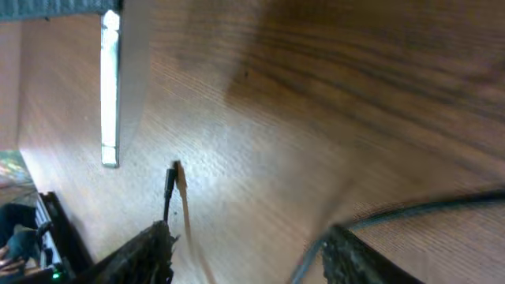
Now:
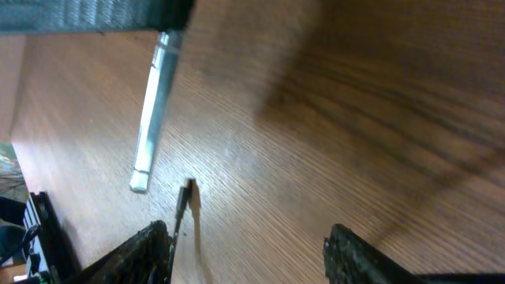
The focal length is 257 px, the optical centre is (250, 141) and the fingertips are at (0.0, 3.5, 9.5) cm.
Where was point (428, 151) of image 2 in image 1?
[372, 105]
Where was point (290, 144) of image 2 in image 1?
[257, 116]
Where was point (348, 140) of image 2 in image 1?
[305, 105]
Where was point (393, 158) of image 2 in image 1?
[343, 116]
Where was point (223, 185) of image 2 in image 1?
[204, 163]
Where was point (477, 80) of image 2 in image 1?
[409, 35]
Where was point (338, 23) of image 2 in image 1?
out of view
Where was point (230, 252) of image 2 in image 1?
[215, 224]
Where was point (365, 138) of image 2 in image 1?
[319, 101]
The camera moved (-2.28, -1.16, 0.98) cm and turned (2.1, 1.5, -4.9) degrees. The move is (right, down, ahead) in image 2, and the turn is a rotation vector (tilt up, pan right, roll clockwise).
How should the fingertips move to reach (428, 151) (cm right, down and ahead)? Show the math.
In image 1: (372, 105)
Lens distortion: small
Without the rotation = (372, 105) rotated by (-2.1, -1.5, 4.9) degrees = (366, 125)
Shift in x = 366 − 428 = -62 px
Pixels from centre = 366 − 250 = 116 px
Depth = (focal length × move right − pixels from centre × move ahead) / shift = (257 × (-2.28) − 116 × 0.98) / (-62) = (-585.96 − 113.68) / (-62) = -699.64 / (-62) = 11.3 cm
Right of the camera = (x − centre x) × depth / focal length = (428 − 250) × 11.3 / 257 = 7.8 cm
Down from the camera = (y − centre y) × depth / focal length = (151 − 141) × 11.3 / 257 = 0.4 cm
From the fingertips = (right, down, depth) − fingertips = (7.8, 0.4, 11.3) − (0.0, 3.5, 9.5) = (7.8, -3.1, 1.8) cm
Is that point where the fingertips would close? no
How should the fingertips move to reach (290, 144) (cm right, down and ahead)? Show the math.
In image 1: (257, 116)
Lens distortion: small
Without the rotation = (257, 116) rotated by (-2.1, -1.5, 4.9) degrees = (252, 126)
Shift in x = 252 − 290 = -38 px
Pixels from centre = 252 − 250 = 2 px
Depth = (focal length × move right − pixels from centre × move ahead) / shift = (257 × (-2.28) − 2 × 0.98) / (-38) = (-585.96 − 1.96) / (-38) = -587.92 / (-38) = 15.5 cm
Right of the camera = (x − centre x) × depth / focal length = (290 − 250) × 15.5 / 257 = 2.4 cm
Down from the camera = (y − centre y) × depth / focal length = (144 − 141) × 15.5 / 257 = 0.2 cm
From the fingertips = (right, down, depth) − fingertips = (2.4, 0.2, 15.5) − (0.0, 3.5, 9.5) = (2.4, -3.3, 6.0) cm
Is that point where the fingertips would close? no
